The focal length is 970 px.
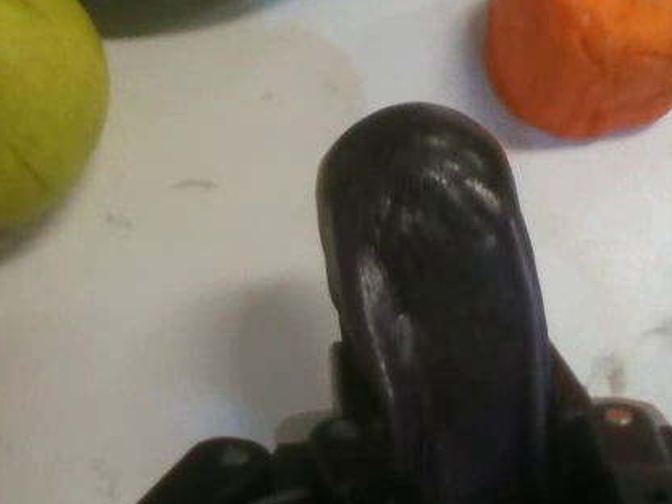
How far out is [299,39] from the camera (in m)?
0.30

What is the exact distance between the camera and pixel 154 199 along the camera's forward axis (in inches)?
11.10

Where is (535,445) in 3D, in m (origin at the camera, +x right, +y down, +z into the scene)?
(0.031, 0.030, 0.158)

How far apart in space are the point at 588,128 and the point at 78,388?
0.534 feet

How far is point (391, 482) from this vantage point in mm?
118

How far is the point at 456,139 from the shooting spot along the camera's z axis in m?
0.17

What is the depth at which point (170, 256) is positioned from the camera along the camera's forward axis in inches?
10.94

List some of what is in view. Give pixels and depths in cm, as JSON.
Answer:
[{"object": "orange", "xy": [609, 16], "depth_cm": 25.4}, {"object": "eggplant", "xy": [441, 309], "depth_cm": 16.1}]

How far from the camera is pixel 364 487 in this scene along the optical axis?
0.384 ft

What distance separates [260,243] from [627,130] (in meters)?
0.11

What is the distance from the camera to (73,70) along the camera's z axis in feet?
0.79

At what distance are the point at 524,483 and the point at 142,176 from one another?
0.16m

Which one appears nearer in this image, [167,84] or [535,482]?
[535,482]

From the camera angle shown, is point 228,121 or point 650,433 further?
point 228,121

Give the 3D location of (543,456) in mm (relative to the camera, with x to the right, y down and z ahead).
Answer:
(32, 32, 158)

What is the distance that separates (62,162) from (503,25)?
0.13m

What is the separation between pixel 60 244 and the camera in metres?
0.28
